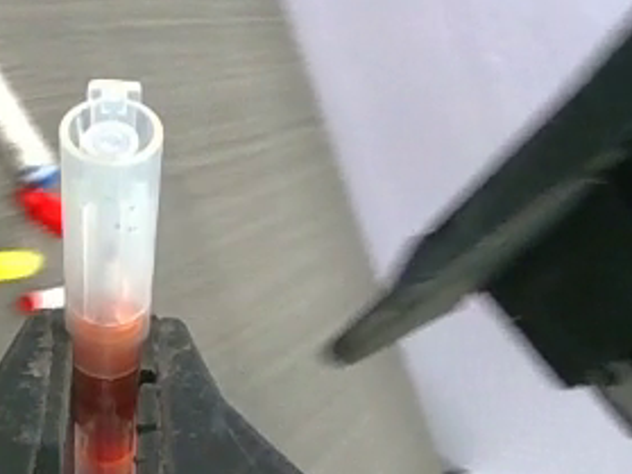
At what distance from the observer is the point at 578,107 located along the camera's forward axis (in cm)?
25.4

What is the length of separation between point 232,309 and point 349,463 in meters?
0.147

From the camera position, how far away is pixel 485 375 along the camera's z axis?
80.2 cm

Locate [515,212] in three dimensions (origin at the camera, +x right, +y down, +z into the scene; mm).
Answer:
(46, -6, 248)

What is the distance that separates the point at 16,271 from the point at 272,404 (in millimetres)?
221

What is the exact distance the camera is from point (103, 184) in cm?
10.3

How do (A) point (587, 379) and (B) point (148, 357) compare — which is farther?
(A) point (587, 379)

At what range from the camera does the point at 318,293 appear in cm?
68.4

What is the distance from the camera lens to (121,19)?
0.554 m

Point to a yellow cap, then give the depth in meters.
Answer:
(3, 266), 0.405 meters

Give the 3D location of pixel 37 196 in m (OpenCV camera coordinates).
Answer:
(-0.129, -0.019, 0.439)

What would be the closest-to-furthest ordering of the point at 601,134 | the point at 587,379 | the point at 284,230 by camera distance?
the point at 601,134, the point at 587,379, the point at 284,230

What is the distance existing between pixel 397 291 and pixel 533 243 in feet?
0.186

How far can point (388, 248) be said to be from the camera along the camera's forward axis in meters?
0.794

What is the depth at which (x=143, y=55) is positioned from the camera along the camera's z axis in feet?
1.858

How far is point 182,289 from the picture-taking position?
0.538 meters

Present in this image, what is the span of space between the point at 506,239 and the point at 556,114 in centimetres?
3.3

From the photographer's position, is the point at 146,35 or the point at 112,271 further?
the point at 146,35
